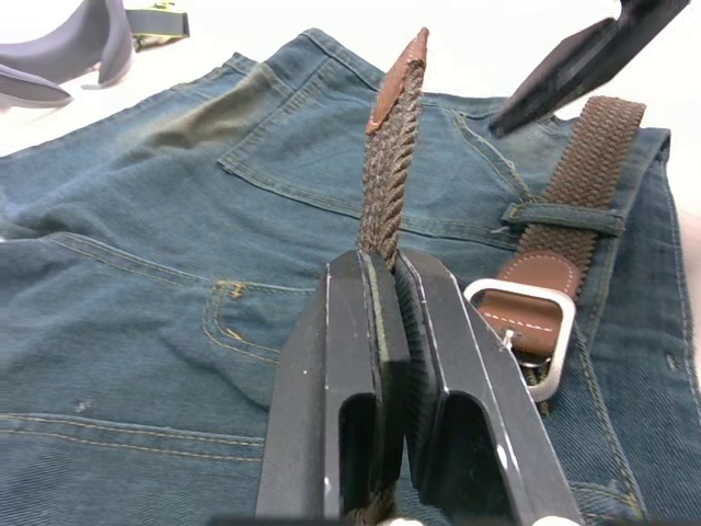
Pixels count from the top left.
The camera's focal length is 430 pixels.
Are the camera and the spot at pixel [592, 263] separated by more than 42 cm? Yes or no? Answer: no
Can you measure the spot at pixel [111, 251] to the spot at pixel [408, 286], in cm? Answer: 20.4 cm
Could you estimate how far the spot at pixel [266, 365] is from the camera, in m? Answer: 0.194 m
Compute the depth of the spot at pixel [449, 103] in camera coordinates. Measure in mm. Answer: 317 mm
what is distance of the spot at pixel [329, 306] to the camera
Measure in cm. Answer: 6.7 cm
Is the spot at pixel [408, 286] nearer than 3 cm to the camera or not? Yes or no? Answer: no
